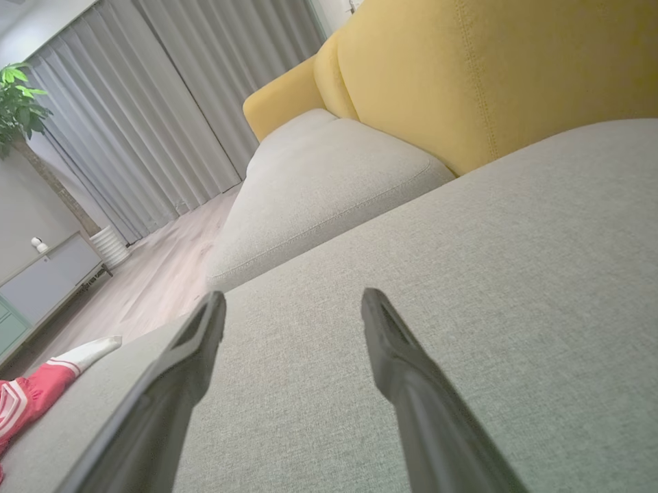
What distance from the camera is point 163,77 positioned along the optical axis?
3.384 meters

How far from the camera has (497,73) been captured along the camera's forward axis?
53.9 cm

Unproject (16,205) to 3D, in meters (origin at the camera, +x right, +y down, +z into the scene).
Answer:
(-2.754, -0.377, 2.681)

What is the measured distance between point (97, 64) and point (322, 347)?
4234 millimetres

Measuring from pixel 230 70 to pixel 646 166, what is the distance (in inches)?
148.87

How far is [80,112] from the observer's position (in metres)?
3.389

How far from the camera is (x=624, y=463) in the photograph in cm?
14.9

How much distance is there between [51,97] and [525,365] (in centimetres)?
461.8

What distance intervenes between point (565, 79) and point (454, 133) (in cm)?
16.7

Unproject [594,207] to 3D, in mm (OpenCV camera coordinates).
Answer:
(212, -30, 295)

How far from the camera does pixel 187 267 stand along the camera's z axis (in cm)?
203.7

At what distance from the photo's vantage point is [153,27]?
3.206m

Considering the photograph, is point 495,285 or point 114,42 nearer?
point 495,285

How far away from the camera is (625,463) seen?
5.87 inches

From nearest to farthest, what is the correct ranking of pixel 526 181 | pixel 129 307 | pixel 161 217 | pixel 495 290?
pixel 495 290 < pixel 526 181 < pixel 129 307 < pixel 161 217

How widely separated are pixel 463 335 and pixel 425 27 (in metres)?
0.541

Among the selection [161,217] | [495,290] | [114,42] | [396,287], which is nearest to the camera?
[495,290]

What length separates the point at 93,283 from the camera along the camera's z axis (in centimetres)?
305.2

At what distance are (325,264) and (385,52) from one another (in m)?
0.640

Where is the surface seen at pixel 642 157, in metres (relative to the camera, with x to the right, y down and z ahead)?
(0.282, -0.080, 0.334)

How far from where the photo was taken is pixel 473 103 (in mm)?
574

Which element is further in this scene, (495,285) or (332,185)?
(332,185)
